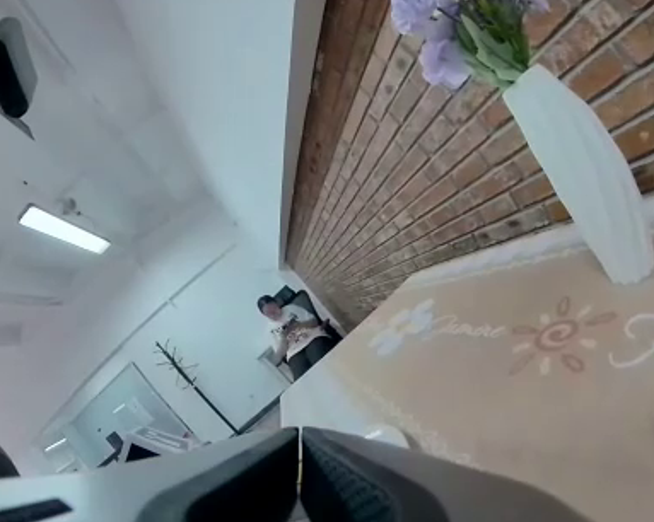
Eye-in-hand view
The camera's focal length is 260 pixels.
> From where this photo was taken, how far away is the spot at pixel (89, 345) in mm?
2836 mm.
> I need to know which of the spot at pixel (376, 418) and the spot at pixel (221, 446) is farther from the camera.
The spot at pixel (376, 418).
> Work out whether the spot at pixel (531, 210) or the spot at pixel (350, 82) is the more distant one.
The spot at pixel (350, 82).
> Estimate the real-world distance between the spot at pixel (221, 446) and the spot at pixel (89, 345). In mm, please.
4651 mm.
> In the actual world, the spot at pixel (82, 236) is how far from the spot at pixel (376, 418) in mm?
3118 mm.
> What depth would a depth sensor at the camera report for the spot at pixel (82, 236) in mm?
2010 mm.
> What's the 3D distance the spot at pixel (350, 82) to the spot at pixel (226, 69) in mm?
534 mm.
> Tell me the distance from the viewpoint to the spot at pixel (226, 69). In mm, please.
878 mm.
